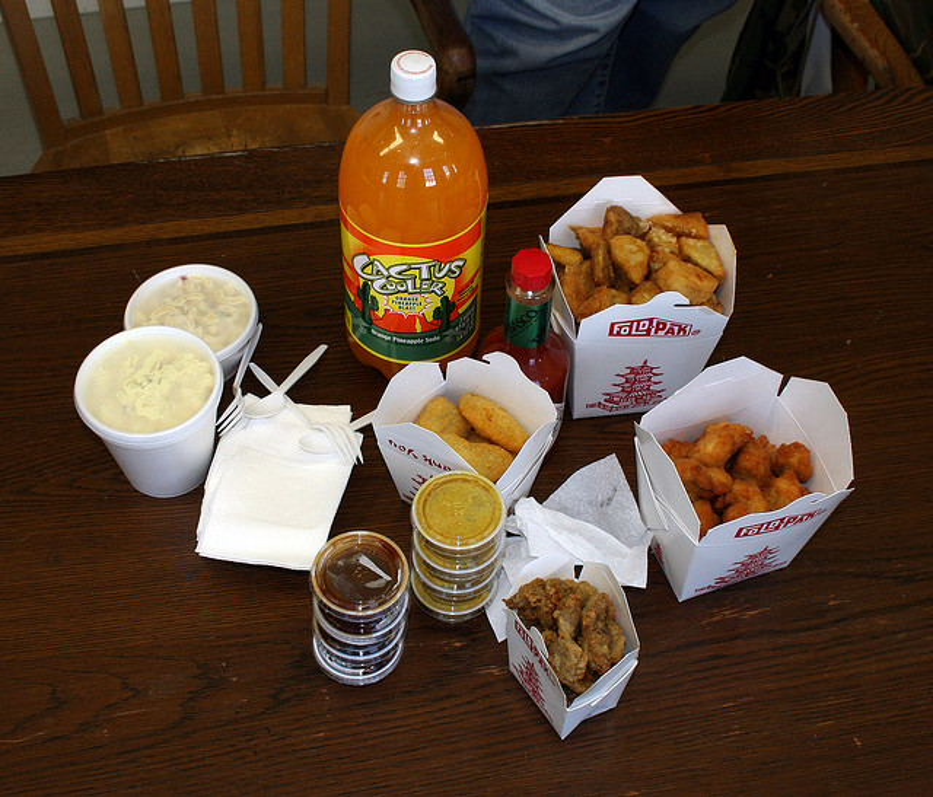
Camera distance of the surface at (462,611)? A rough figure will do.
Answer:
It's 99 centimetres away.
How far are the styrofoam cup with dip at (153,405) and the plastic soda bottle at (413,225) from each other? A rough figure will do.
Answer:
22 centimetres or so.
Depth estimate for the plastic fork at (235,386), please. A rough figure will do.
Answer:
Close to 110 centimetres.
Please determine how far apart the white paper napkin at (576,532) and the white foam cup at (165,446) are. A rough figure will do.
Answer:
My estimate is 30 centimetres.
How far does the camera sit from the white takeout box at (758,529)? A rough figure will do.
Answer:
It's about 96 centimetres away.
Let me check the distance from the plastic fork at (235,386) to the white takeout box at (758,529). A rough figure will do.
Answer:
Close to 40 centimetres.
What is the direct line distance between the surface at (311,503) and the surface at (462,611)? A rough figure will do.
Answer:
Best guess: 14 centimetres.
